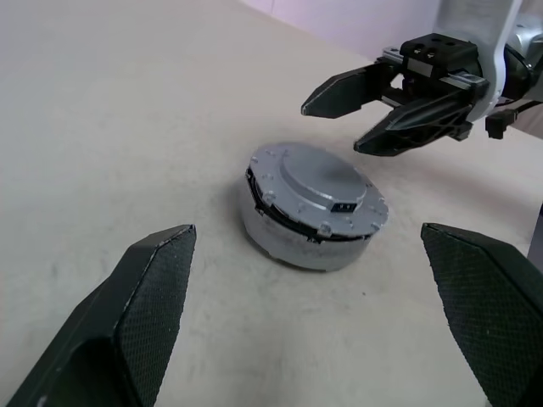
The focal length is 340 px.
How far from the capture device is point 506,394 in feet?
0.215

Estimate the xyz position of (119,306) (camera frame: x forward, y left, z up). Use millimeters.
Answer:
(61, 28, -18)

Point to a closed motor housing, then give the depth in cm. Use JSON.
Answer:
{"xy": [293, 233], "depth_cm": 18.4}

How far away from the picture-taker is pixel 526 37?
0.219 metres

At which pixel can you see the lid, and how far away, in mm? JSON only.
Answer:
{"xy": [318, 191], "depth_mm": 191}

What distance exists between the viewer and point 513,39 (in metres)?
0.218

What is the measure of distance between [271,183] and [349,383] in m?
0.112

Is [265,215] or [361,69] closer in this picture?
[265,215]

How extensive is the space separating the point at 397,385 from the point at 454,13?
220 millimetres

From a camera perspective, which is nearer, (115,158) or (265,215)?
(265,215)

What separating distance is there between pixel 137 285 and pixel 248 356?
4.32 inches

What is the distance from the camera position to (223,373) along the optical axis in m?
0.150

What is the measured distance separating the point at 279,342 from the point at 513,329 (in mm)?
121

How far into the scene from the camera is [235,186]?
0.250 m

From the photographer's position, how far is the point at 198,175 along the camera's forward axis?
25.0cm

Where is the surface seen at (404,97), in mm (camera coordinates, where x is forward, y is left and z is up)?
(225, -90, 75)

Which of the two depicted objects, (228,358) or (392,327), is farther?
(392,327)

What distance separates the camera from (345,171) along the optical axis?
21.9 cm

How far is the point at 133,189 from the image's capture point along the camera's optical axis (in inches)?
8.78
